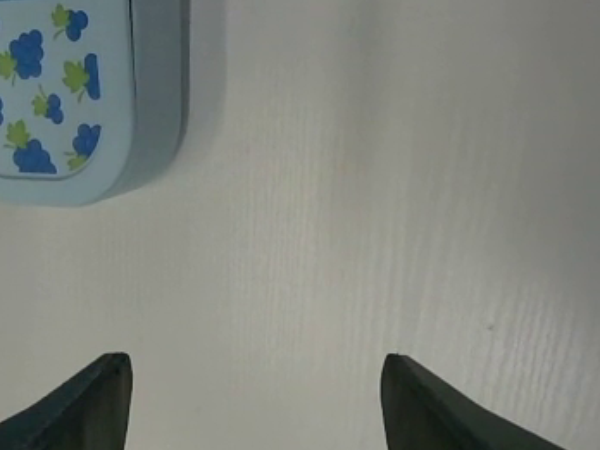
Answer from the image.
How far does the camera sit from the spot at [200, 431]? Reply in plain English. 340 millimeters.
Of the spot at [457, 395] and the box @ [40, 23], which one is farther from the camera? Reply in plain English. The box @ [40, 23] sits farther back.
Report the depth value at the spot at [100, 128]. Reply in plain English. Approximately 268 millimeters.
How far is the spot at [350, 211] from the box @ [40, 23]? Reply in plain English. Roughly 146 millimeters in a straight line.
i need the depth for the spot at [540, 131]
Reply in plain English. That's 258 millimeters.
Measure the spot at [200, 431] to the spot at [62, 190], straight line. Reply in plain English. It's about 144 millimeters.
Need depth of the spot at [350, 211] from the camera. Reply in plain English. 289 millimeters from the camera.
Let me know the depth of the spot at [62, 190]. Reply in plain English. About 280 millimeters from the camera.
